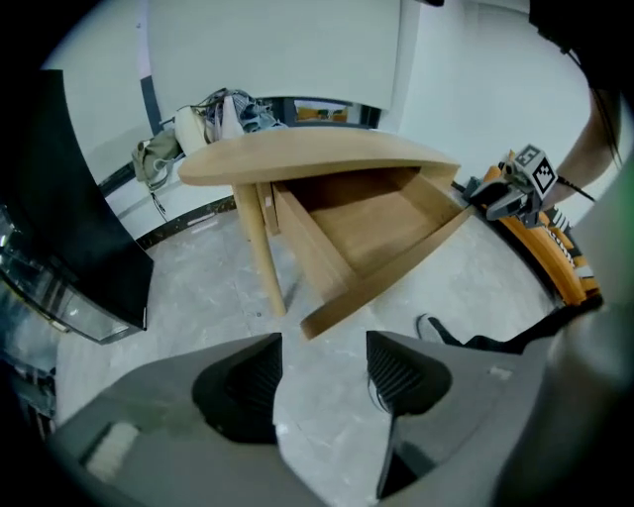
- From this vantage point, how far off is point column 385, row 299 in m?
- Roughly 0.523 metres
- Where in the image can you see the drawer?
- column 372, row 238
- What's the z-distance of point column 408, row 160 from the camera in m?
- Roughly 0.227 metres
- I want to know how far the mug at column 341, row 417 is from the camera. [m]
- Not found
